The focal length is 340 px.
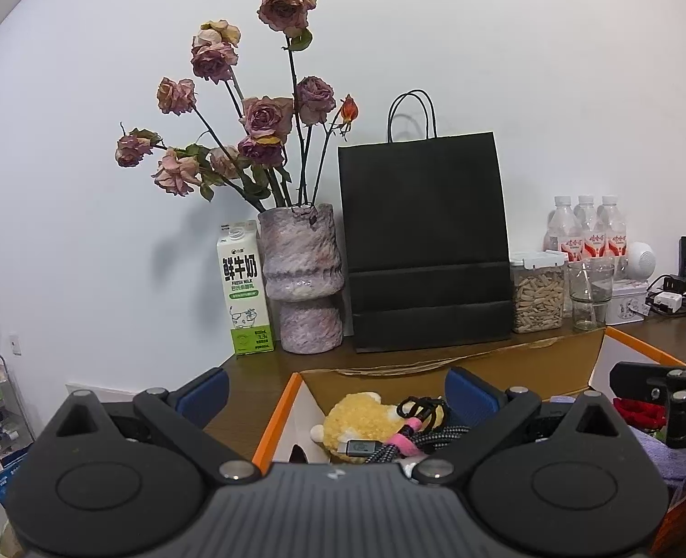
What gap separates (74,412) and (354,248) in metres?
0.474

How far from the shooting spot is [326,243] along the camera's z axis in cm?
54.0

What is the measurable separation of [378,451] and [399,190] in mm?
403

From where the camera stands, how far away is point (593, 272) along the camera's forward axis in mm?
484

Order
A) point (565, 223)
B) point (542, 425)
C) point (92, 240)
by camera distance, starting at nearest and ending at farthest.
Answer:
point (542, 425) → point (565, 223) → point (92, 240)

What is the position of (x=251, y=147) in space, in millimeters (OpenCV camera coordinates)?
(-123, -178, 423)

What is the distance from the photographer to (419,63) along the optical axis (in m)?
0.556

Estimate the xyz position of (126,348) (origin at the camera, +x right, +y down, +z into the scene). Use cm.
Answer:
(-57.6, 18.3, 76.0)

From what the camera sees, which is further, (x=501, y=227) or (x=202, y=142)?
(x=202, y=142)

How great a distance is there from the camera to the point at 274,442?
0.643 ft

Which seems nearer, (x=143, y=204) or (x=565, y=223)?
(x=565, y=223)

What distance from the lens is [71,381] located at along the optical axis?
831 mm

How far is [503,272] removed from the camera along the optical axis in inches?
19.22

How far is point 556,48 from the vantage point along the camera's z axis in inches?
19.58

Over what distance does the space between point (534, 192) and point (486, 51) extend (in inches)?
12.08

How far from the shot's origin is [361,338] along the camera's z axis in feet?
1.754

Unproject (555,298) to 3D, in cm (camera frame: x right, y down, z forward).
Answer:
(35.6, 3.1, 49.0)

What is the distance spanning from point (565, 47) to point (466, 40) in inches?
9.54

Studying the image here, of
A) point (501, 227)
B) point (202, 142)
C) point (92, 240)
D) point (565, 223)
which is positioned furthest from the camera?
point (92, 240)

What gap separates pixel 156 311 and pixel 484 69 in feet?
2.947

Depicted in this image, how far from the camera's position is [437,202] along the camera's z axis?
497 mm

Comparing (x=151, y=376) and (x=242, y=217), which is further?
(x=151, y=376)

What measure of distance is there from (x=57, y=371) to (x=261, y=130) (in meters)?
1.109
